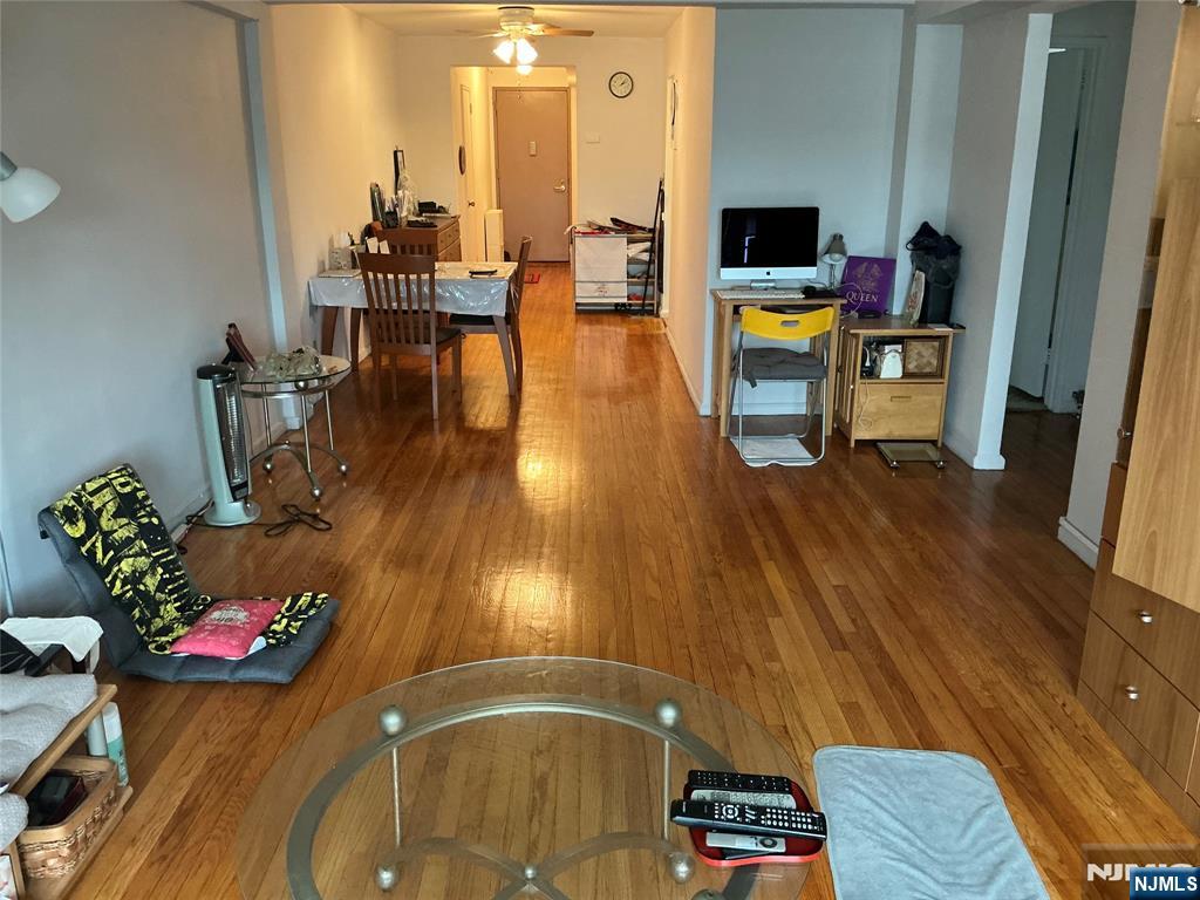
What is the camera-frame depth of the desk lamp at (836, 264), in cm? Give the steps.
Edges: (843, 234), (827, 286)
Real span across the line of sight ≈ 28.8 cm
Span in the image = √((843 − 827)² + (286 − 234)²) = 54 px
Focal length ≈ 970 px
Depth = focal length × real span / span in the image = 970 × 28.8 / 54 = 517.3 cm
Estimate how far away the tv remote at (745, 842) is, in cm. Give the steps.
Edges: (705, 840), (785, 847)
Real span across the line of sight ≈ 12.9 cm
Span in the image = √((785 − 705)² + (847 − 840)²) = 80 px
Depth = focal length × real span / span in the image = 970 × 12.9 / 80 = 156.4 cm
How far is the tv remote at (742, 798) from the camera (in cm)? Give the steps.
Edges: (691, 794), (796, 801)
Real span across the line of sight ≈ 17.7 cm
Span in the image = √((796 − 691)² + (801 − 794)²) = 105 px
Depth = focal length × real span / span in the image = 970 × 17.7 / 105 = 163.5 cm
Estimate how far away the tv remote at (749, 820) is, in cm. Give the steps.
Edges: (670, 813), (827, 826)
Real span across the line of sight ≈ 23.9 cm
Span in the image = √((827 − 670)² + (826 − 813)²) = 158 px
Depth = focal length × real span / span in the image = 970 × 23.9 / 158 = 146.7 cm
